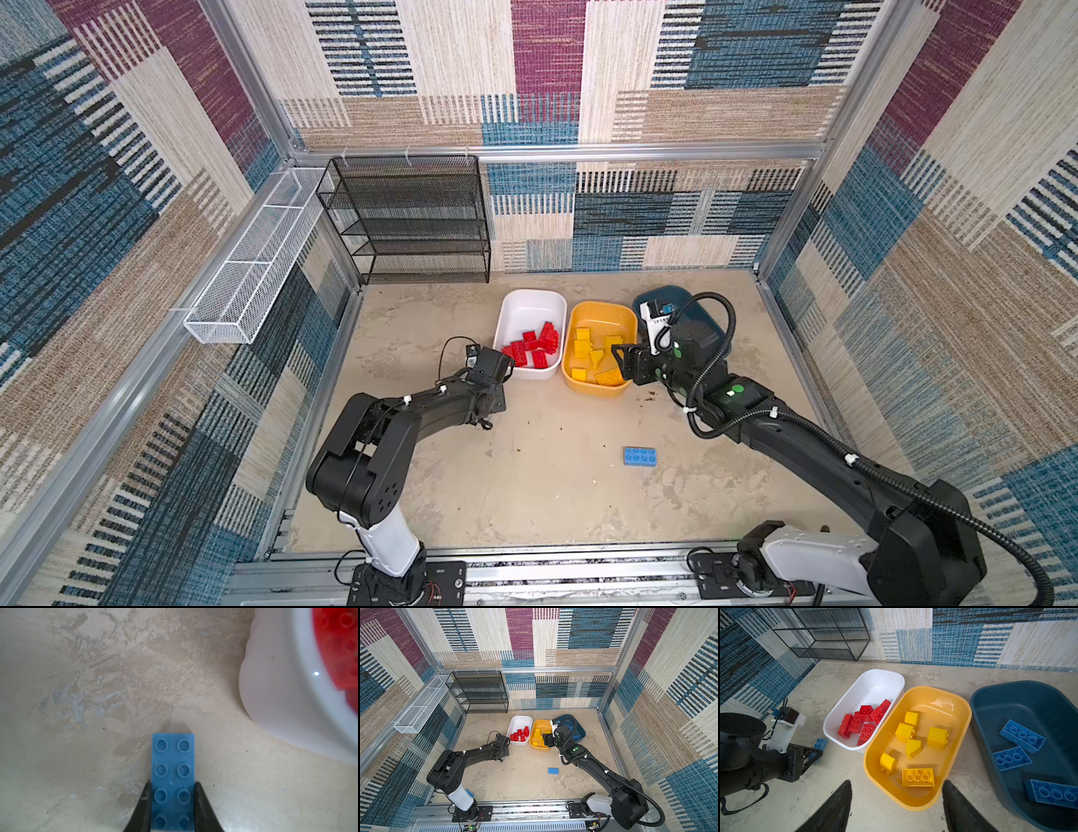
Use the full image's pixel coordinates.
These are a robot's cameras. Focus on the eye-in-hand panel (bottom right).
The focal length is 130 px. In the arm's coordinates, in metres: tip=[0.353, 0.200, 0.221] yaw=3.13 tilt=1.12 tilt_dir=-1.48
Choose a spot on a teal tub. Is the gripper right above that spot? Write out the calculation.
Teal tub: pixel (1030, 699)
Where the gripper would land: (914, 805)
Error right in the picture ≈ 0.281 m
Error up in the picture ≈ 0.186 m
Picture right, in the arm's axes = (cos(yaw), sin(yaw)) = (cos(3.13), sin(3.13)) = (-1.000, 0.012)
Picture up, in the arm's axes = (-sin(yaw), cos(yaw)) = (-0.012, -1.000)
Move = error right · picture right + error up · picture up = 0.281 · (-1.000, 0.012) + 0.186 · (-0.012, -1.000) = (-0.283, -0.183) m
Target = tip + move = (0.353, 0.200) + (-0.283, -0.183) = (0.070, 0.017) m
Length of the move = √((-0.283)² + (-0.183)²) = 0.337 m
Lined up (within 0.02 m)? 0.337 ≥ 0.02, so no
